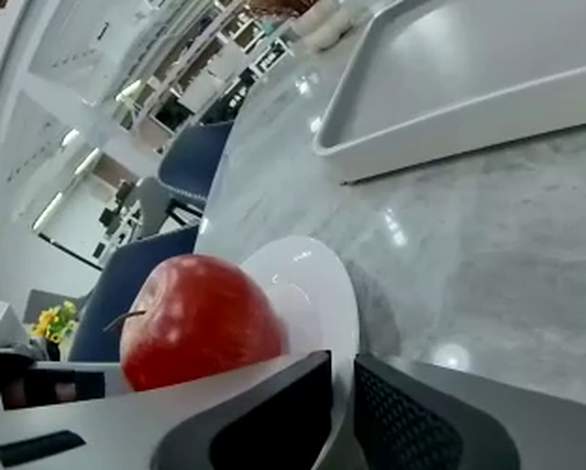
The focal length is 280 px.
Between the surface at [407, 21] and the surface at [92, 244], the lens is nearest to the surface at [407, 21].
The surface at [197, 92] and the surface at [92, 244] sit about 7.003m from each other.
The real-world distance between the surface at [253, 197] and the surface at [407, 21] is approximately 0.277m.
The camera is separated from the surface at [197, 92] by 2.511m.
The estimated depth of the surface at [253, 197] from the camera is 0.340m.
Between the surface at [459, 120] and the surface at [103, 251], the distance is 9.362m.
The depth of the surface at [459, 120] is 0.119m.
